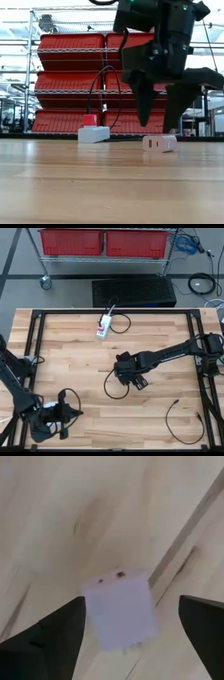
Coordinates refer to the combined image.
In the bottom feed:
In the eye-in-hand camera, the up/down gap between the gripper's aim and the small white charger block at (x=117, y=608) is 0.8 cm down.
Taken left-right from the claw, the small white charger block at (x=117, y=608) is located 0.7 cm left.
From the viewpoint of this photo, the small white charger block at (x=117, y=608) is 11.9 cm away.
